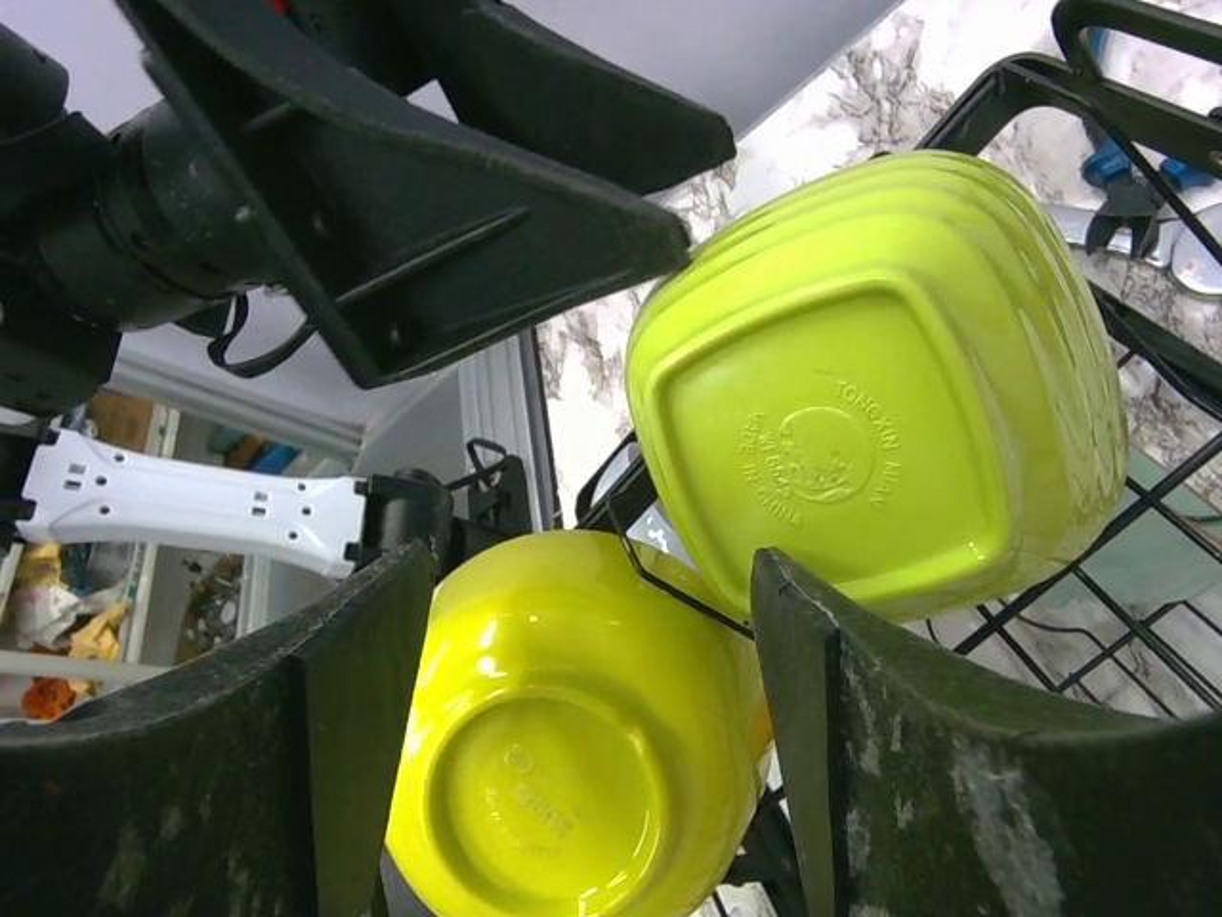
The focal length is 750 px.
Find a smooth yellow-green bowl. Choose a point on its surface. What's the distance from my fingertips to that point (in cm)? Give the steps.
Where the fingertips would meet: at (587, 562), depth ≈ 14.9 cm
Smooth yellow-green bowl: at (875, 392), depth ≈ 13.1 cm
Ahead = object depth - fingertip depth = 13.1 - 14.9 = -1.8 cm
Right of the fingertips ≈ 5.1 cm
Down from the fingertips ≈ -3.2 cm
Total distance = √(ahead² + right² + down²) = √((-1.8)² + 5.1² + (-3.2)²) = 6.3 cm
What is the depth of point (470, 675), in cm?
17.3
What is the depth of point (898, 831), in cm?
7.3
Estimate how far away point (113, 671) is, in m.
1.832
